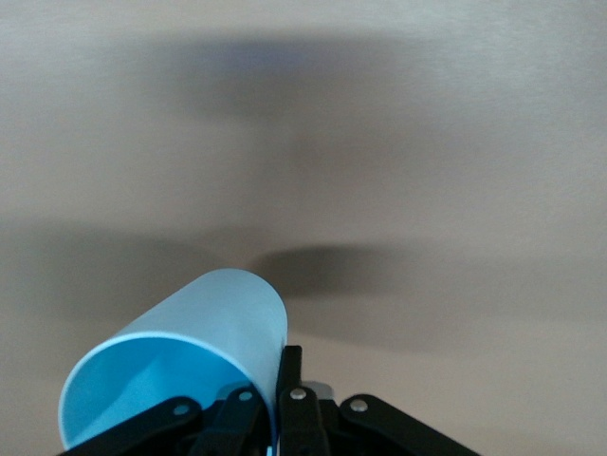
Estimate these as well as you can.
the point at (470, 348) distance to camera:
0.218 m
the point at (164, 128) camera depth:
0.184 m
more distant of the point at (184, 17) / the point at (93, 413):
the point at (184, 17)
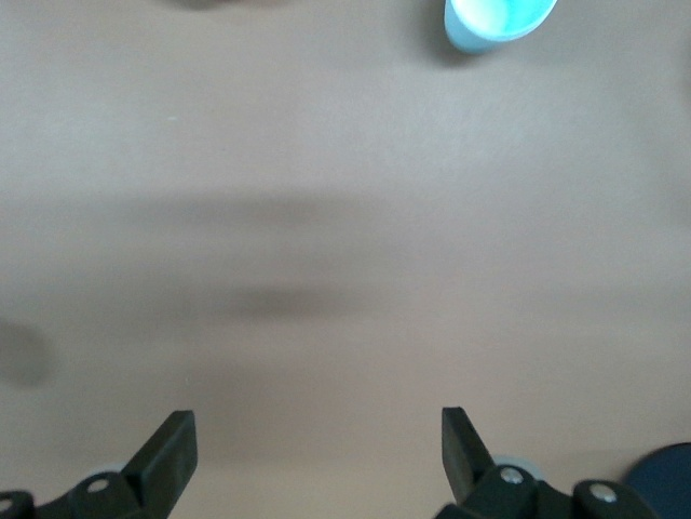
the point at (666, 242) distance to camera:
0.401 m
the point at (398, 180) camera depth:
0.401 m
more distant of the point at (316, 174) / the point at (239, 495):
the point at (239, 495)
